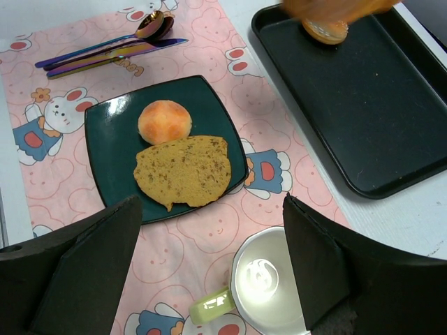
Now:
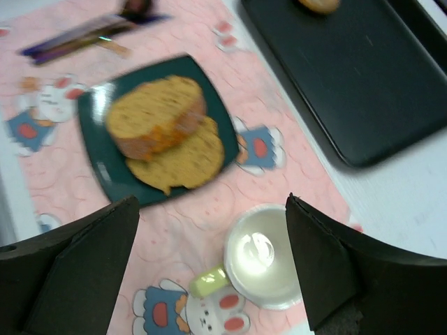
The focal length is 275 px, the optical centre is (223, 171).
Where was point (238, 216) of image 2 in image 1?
[242, 239]
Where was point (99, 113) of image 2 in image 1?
[107, 126]
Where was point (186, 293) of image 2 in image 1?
[182, 320]
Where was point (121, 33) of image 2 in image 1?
[135, 53]
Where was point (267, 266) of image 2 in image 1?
[271, 295]
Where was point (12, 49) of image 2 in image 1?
[27, 61]
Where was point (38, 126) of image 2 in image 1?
[44, 136]
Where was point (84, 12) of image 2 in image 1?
[102, 31]
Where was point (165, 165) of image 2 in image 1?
[171, 181]
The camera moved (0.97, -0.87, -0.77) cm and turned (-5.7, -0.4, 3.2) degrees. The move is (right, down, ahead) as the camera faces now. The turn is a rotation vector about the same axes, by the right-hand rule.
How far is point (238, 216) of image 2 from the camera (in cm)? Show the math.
Match in image 1: (242, 239)
Lens distortion: small
With the camera's turn undone = (242, 239) rotated by (5.7, 0.4, -3.2) degrees = (246, 209)
Disparity in x = 246 - 238 = 8 px, too small to triangulate
Estimated depth ~ 34.4 cm
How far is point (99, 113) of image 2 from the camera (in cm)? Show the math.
Match in image 1: (107, 126)
Lens distortion: small
With the camera's turn undone = (107, 126) rotated by (5.7, 0.4, -3.2) degrees = (104, 104)
Disparity in y = 104 - 113 = -9 px, too small to triangulate
Estimated depth ~ 35.4 cm
